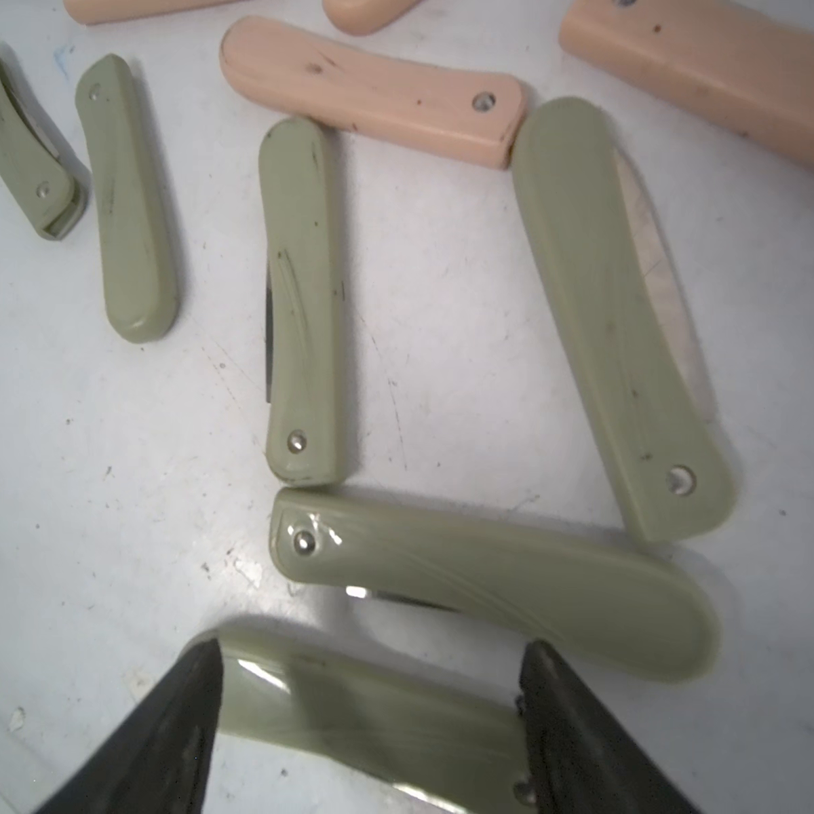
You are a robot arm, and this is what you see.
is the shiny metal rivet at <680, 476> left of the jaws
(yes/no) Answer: no
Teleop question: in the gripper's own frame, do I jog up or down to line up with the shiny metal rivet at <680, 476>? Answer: up
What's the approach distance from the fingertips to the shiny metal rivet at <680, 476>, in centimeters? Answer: 1.6 cm
